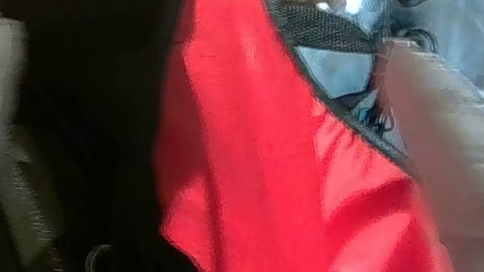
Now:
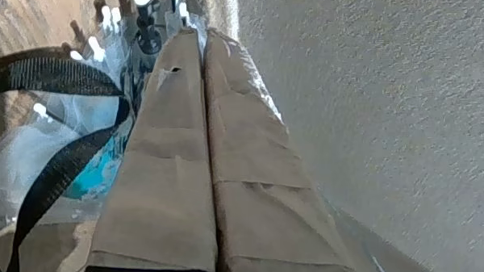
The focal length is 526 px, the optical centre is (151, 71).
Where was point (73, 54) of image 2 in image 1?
[320, 5]
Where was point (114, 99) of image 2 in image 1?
[365, 58]
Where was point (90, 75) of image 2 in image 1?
[343, 30]
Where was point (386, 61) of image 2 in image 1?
out of view
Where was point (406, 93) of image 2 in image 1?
out of view
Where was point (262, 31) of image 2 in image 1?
out of view
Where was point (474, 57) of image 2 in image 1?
out of view
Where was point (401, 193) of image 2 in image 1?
out of view
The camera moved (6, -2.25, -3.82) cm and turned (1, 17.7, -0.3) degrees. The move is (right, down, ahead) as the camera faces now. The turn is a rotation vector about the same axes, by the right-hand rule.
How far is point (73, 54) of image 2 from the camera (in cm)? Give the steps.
Match in image 1: (320, 5)
Lens distortion: small
Corrected for the turn = (320, 5) rotated by (-1, -17.7, 0.3) degrees = (152, 18)
Disparity in x = 152 - 73 = 79 px
Pixels from centre = 152 - 151 = 1 px
Depth = (focal length · move right - pixels from centre · move ahead) / disparity = (526 · 6 - 1 · (-3.82)) / 79 = (3156 - (-3.82)) / 79 = 3159.82 / 79 = 40.0 cm
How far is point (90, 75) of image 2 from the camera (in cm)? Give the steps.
Match in image 1: (343, 30)
Lens distortion: small
Corrected for the turn = (343, 30) rotated by (-1, -17.7, 0.3) degrees = (173, 42)
Disparity in x = 173 - 90 = 83 px
Pixels from centre = 173 - 151 = 22 px
Depth = (focal length · move right - pixels from centre · move ahead) / disparity = (526 · 6 - 22 · (-3.82)) / 83 = (3156 - (-84.04)) / 83 = 3240.04 / 83 = 39.0 cm
